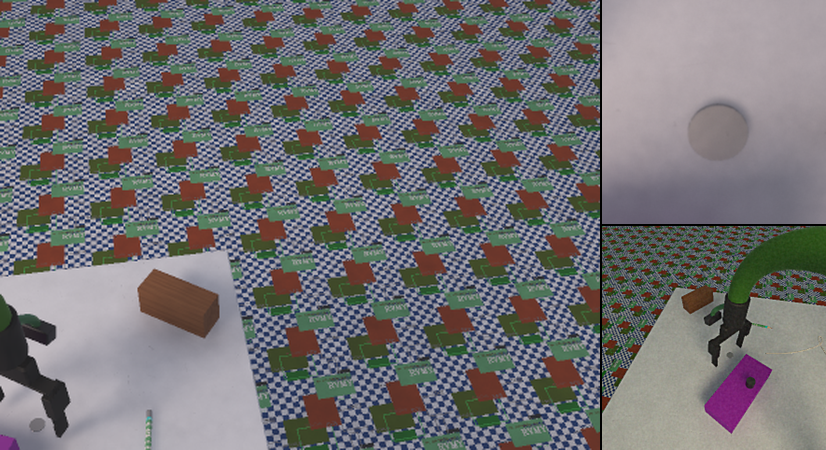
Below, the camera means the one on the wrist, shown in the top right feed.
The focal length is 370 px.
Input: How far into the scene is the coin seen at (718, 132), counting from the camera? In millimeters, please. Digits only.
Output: 146
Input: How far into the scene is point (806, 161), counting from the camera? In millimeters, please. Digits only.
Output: 156
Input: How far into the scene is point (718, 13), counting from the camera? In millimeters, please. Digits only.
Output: 131
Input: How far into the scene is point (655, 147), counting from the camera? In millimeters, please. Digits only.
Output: 148
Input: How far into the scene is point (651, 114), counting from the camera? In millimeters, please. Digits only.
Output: 143
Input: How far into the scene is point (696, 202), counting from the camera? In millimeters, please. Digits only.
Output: 159
